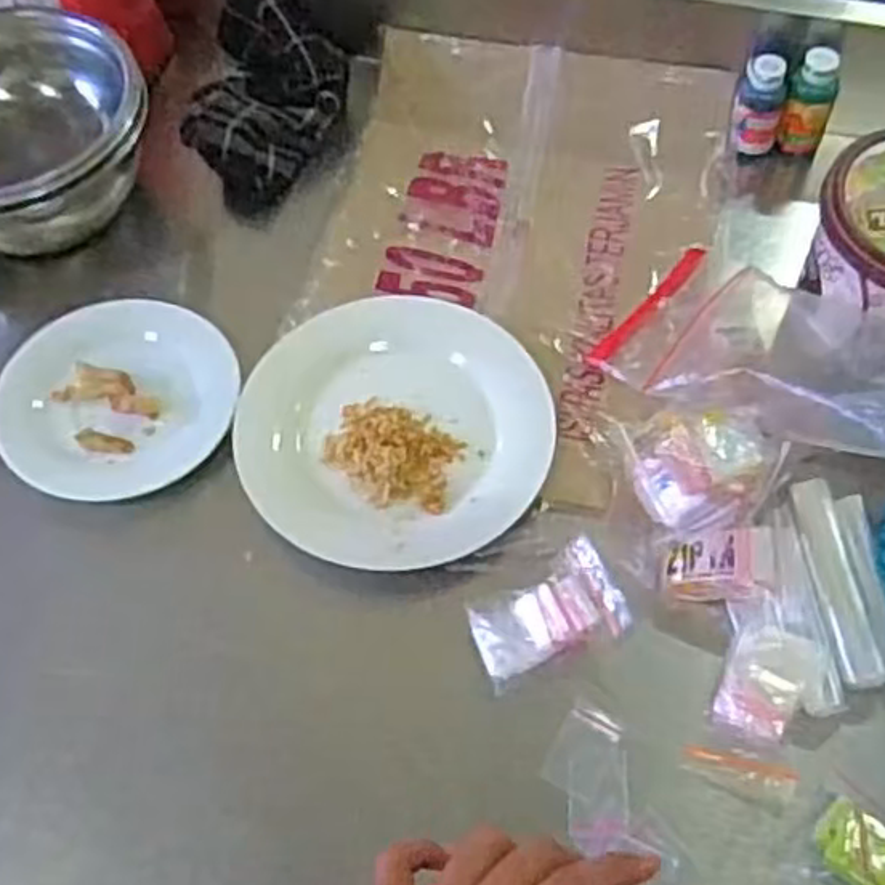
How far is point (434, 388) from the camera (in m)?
0.626
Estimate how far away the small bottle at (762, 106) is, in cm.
74.0
